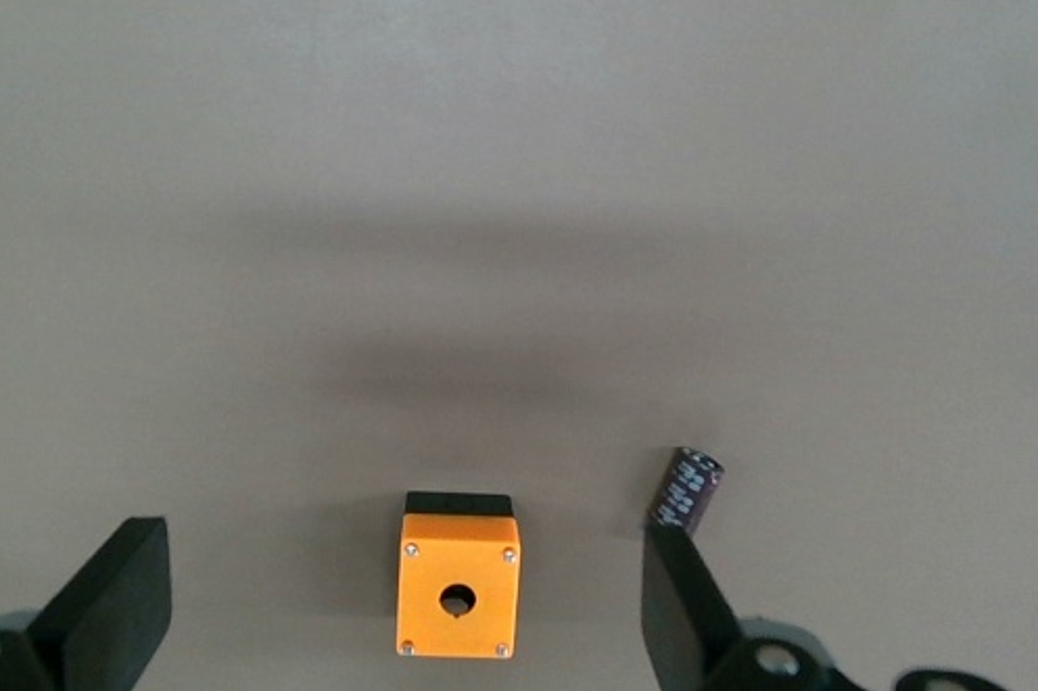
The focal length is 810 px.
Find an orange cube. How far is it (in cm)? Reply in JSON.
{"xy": [462, 583], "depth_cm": 48.5}
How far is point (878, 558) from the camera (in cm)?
55.4
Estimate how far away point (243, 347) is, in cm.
51.6
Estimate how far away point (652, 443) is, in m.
0.54
